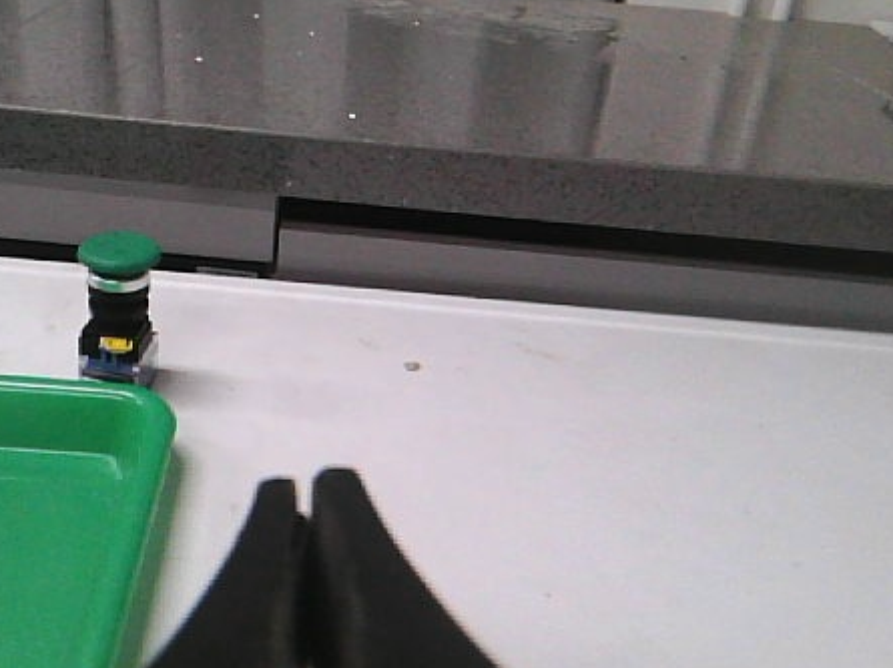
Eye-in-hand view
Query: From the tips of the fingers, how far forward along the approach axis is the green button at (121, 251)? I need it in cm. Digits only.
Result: 34.6
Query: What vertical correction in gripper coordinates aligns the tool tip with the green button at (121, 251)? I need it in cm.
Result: 8.0 down
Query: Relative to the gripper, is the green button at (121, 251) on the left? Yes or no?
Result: Yes
